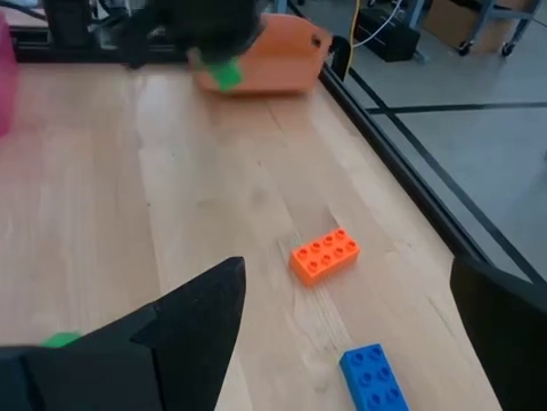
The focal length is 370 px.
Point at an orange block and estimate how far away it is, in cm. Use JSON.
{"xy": [329, 252], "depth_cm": 34.7}
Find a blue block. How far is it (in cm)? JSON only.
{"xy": [375, 389], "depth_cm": 26.6}
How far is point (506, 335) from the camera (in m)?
0.08
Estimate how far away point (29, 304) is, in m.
0.28
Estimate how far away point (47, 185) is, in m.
0.36
